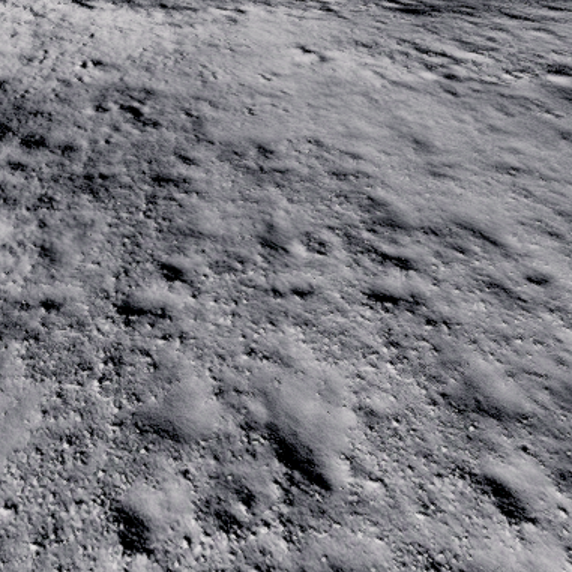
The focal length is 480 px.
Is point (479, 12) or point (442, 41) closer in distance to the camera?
point (442, 41)

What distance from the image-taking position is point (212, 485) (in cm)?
591

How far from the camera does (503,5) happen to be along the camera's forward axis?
81.7 feet

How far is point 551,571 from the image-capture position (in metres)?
5.40

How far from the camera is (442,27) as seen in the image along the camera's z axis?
21.2 meters

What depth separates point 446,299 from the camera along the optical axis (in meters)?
8.17

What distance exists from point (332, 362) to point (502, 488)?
2.49 metres

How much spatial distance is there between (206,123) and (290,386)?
350 inches

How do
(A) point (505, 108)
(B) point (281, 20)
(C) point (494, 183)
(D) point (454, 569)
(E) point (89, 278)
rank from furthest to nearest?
1. (B) point (281, 20)
2. (A) point (505, 108)
3. (C) point (494, 183)
4. (E) point (89, 278)
5. (D) point (454, 569)

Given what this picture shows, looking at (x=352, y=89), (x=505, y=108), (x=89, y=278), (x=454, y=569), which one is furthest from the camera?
(x=352, y=89)

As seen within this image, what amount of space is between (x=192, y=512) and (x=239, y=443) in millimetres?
918

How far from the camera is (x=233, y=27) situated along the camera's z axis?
2079 centimetres

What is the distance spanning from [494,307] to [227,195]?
5701 mm

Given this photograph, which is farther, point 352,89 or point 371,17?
point 371,17

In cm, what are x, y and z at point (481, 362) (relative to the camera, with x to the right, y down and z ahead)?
(281, 105, 725)

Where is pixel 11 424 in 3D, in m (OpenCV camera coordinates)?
(-3.52, 1.71, 6.38)

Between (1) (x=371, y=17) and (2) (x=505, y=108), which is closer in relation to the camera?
(2) (x=505, y=108)

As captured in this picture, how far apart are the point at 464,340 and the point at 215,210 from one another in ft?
17.6

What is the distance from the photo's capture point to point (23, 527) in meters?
5.54

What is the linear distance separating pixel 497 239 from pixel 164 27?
60.9ft

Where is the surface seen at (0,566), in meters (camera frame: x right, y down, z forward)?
(-2.90, 2.79, 5.28)

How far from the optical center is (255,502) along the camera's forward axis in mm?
5791

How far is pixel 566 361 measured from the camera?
731 cm
